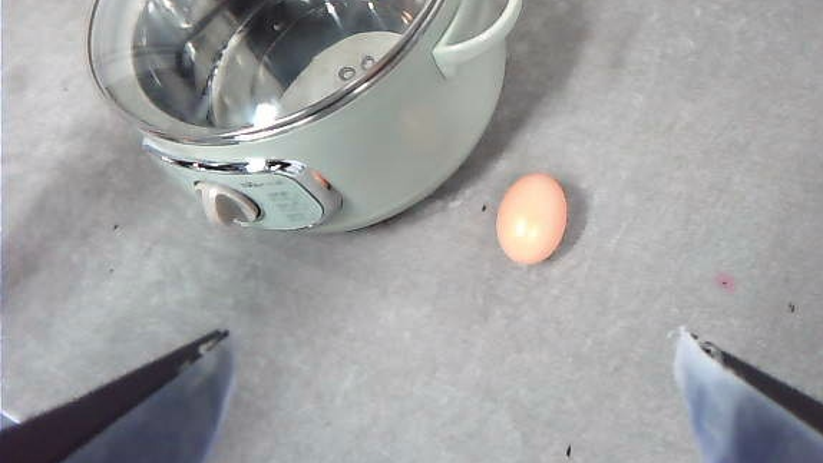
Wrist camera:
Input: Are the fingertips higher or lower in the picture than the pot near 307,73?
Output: Lower
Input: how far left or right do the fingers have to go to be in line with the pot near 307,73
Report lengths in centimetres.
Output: 12.8 centimetres to the left
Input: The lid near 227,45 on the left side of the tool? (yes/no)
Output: Yes
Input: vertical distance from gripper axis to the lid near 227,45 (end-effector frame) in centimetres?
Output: 2.1 centimetres up
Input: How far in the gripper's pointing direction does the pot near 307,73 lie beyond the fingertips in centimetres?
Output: About 40.7 centimetres
